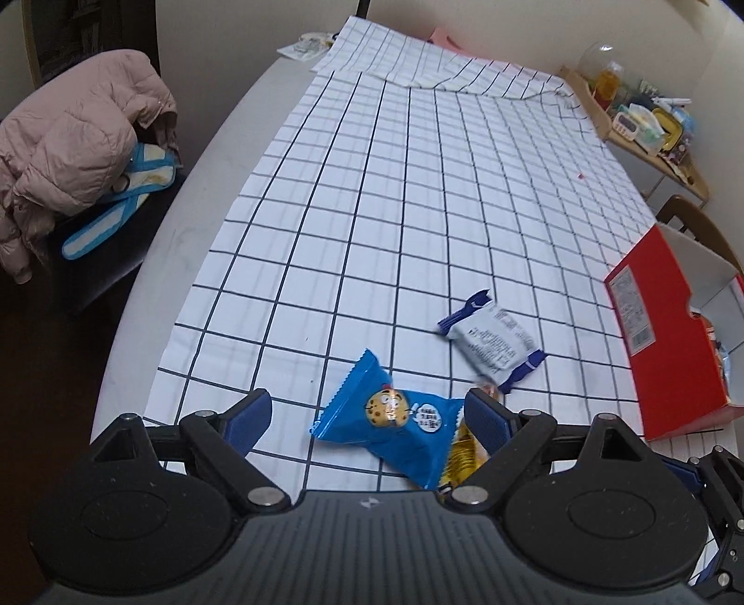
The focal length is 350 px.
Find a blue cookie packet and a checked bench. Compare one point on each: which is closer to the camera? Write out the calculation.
Blue cookie packet: pixel (395, 431), depth ≈ 20.0 cm
Checked bench: pixel (419, 210), depth ≈ 35.7 cm
Comparison: 20.0 < 35.7
Closer: blue cookie packet
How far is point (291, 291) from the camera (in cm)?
27.5
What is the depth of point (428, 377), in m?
0.257
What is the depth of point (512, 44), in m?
0.742
